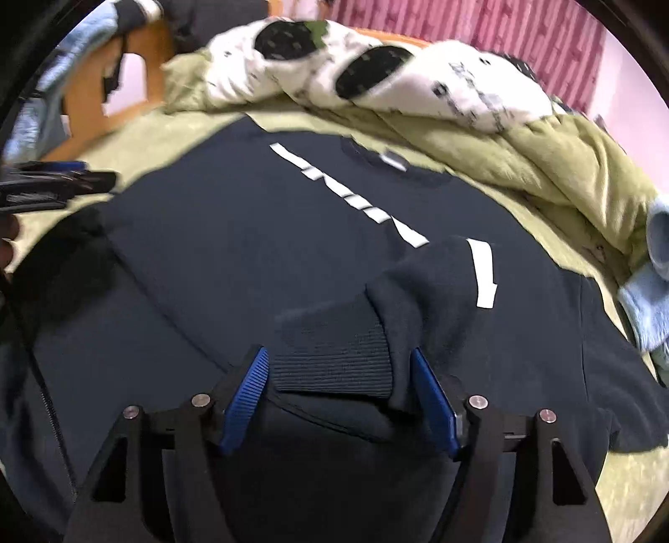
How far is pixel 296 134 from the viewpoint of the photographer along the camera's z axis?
34.1cm

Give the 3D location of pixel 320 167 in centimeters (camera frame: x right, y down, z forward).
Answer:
(-2.4, -13.8, 28.2)

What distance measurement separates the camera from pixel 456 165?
1.214 feet

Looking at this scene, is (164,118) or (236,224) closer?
(236,224)

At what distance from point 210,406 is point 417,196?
0.948 feet

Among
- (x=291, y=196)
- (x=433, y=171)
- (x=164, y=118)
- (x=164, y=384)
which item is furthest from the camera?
(x=164, y=118)

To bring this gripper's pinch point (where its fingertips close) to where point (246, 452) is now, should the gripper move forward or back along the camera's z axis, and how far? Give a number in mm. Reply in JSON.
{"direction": "back", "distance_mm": 26}

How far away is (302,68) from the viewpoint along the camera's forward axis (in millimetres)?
366

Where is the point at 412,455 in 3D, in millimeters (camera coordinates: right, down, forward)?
(39, 92, 112)

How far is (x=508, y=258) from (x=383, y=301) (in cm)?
19.9

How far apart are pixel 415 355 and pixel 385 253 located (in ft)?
0.368

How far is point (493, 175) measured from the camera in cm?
34.6

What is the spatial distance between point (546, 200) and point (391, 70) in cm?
35.9

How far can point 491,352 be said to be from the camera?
0.164 metres

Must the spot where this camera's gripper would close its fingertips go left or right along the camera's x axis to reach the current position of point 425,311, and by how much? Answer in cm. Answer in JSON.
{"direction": "right", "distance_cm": 4.3}

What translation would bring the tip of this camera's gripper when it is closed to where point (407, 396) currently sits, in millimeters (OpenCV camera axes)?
(30, 16, -19)

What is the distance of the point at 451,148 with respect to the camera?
0.359 meters

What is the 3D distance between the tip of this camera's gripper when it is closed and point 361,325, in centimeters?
1.8

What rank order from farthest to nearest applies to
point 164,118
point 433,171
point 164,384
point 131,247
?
point 164,118
point 433,171
point 131,247
point 164,384

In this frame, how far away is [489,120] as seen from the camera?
0.313m

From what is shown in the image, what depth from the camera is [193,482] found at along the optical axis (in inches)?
1.58

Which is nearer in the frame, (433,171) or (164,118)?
(433,171)

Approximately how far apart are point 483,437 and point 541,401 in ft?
0.488

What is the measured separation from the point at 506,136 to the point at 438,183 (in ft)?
0.667

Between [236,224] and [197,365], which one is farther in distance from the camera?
[236,224]

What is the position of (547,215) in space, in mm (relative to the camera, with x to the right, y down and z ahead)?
(402, -133, 366)

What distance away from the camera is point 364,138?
0.404 meters
